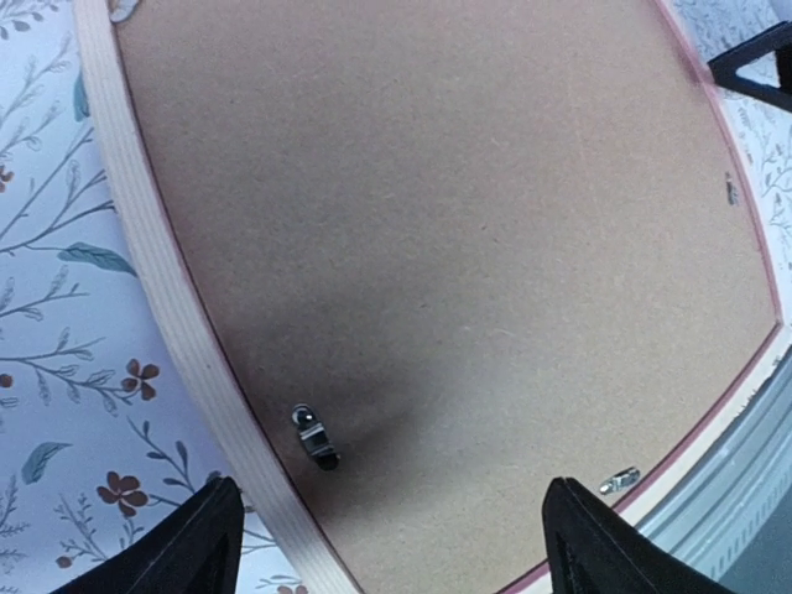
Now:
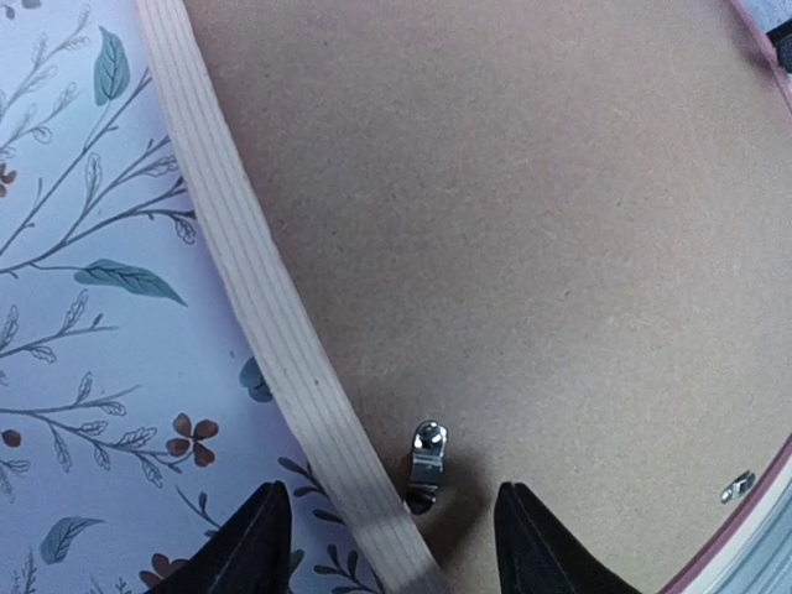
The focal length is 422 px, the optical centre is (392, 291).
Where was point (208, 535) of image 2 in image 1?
[149, 457]
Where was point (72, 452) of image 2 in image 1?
[51, 390]
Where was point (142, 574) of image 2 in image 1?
[99, 489]
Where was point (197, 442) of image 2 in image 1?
[143, 381]
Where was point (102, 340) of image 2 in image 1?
[77, 303]
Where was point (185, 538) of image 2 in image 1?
[131, 458]
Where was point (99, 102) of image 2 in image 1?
[78, 118]
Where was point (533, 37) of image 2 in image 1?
[435, 57]
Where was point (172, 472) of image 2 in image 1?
[125, 404]
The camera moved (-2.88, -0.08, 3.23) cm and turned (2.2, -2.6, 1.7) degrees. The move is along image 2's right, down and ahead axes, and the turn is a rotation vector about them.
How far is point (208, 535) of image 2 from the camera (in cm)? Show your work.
Match in image 1: (149, 457)
Lens distortion: too large to triangulate
Estimated depth ≈ 9.5 cm
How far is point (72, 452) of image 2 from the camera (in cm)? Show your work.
Match in image 1: (51, 390)
Lens distortion: too large to triangulate
Estimated depth ≈ 8.9 cm
